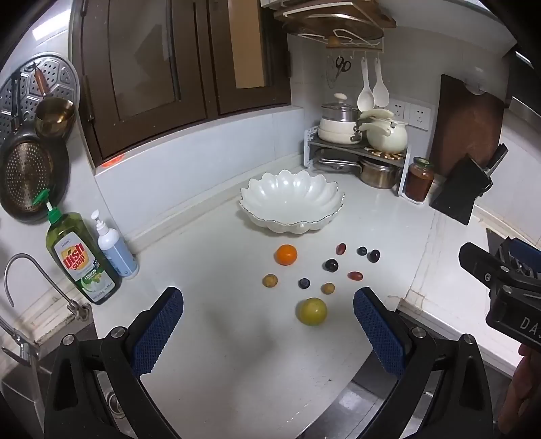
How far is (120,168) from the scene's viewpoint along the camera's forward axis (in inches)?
15.35

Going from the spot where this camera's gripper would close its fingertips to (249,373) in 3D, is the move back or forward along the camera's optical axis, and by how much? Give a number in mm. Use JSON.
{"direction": "forward", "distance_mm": 137}

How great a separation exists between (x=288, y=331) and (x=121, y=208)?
48.1cm

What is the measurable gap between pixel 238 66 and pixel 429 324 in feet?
2.936

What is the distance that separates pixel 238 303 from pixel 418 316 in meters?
0.375

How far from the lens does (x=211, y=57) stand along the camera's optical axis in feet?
1.483

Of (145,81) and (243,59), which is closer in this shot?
(145,81)

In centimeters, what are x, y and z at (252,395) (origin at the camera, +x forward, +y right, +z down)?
(23.8, -2.3, 25.2)

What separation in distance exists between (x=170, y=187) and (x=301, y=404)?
0.571 metres

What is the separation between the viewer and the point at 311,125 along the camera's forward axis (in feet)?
2.673

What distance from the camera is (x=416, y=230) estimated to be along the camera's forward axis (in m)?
0.490

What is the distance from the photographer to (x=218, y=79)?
1.680 feet

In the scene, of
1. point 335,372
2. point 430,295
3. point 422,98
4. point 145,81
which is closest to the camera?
point 335,372

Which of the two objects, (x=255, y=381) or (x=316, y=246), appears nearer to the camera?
(x=255, y=381)

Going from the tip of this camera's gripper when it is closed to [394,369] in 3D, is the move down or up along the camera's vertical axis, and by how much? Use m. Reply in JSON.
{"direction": "down", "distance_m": 0.021}

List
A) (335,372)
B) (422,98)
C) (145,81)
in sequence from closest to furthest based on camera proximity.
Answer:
(335,372), (145,81), (422,98)

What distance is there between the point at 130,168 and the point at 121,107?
0.182m

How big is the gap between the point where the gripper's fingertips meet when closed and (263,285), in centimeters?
28.6

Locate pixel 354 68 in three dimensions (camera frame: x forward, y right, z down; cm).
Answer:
(53.7, 31.5, -58.7)

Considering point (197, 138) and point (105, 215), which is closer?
point (105, 215)

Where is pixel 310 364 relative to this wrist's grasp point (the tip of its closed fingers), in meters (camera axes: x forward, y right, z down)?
(0.142, 0.068, 0.180)

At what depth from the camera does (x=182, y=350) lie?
11.71 inches

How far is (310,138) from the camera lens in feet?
2.430

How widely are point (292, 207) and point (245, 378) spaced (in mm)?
461

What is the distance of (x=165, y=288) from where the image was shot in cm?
40.6

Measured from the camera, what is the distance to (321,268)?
0.427 m

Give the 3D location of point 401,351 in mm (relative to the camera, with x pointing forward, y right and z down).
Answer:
(56, 51, 46)
